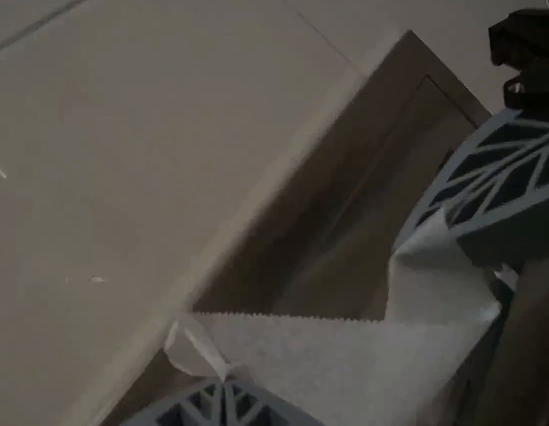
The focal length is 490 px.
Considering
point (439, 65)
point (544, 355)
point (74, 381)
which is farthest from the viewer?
point (439, 65)

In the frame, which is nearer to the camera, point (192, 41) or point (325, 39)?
point (192, 41)

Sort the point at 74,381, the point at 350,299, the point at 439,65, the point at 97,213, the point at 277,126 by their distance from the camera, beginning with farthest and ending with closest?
the point at 439,65 > the point at 277,126 > the point at 350,299 > the point at 97,213 > the point at 74,381

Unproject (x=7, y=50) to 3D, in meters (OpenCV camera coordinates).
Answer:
(-0.103, -0.065, 0.177)

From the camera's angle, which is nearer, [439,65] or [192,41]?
[192,41]

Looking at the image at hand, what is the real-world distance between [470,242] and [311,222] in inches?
3.13

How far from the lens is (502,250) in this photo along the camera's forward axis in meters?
0.147

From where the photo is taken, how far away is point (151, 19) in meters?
0.219

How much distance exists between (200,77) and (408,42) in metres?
0.148

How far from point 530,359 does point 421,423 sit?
87 millimetres

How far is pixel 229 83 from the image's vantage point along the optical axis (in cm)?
22.7

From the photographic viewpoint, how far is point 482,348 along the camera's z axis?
0.241 m

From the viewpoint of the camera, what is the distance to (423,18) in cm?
33.8

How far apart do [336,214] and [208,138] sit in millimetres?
66

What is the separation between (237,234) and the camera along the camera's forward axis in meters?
0.195

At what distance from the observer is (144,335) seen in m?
0.163

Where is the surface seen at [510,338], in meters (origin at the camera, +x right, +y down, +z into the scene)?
(0.124, 0.064, 0.251)

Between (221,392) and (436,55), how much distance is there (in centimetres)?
29.1

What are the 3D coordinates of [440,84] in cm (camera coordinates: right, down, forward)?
(10.2, -7.8, 30.1)

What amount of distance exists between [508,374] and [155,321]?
18.3 centimetres

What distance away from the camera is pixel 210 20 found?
0.779 feet

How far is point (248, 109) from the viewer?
0.227 m

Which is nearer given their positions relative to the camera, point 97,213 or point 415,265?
point 415,265
